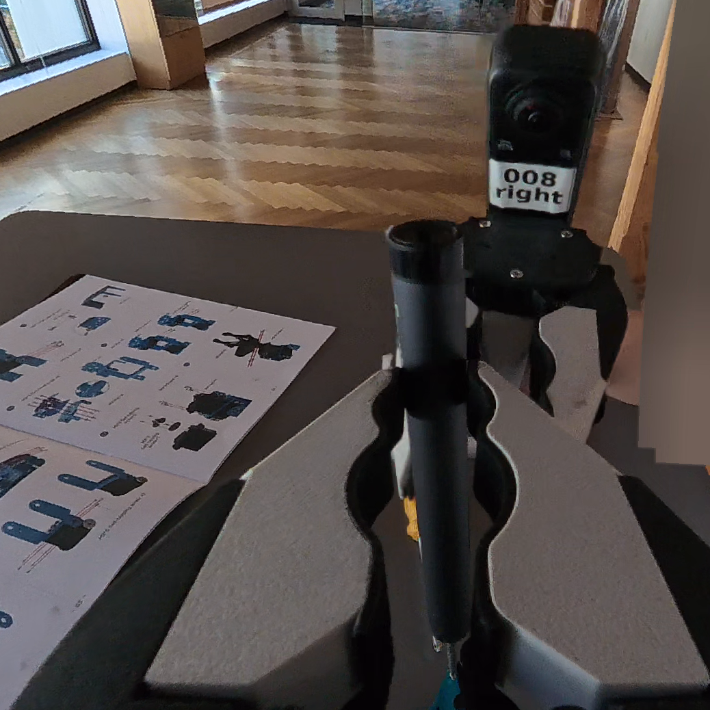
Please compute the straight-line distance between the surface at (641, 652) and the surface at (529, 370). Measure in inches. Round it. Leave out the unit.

7

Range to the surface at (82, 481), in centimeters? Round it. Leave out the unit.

38

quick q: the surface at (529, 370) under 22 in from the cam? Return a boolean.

True

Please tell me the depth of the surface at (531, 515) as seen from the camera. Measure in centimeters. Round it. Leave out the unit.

8

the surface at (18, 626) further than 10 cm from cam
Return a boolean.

True

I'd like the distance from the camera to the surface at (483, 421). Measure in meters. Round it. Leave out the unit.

0.11

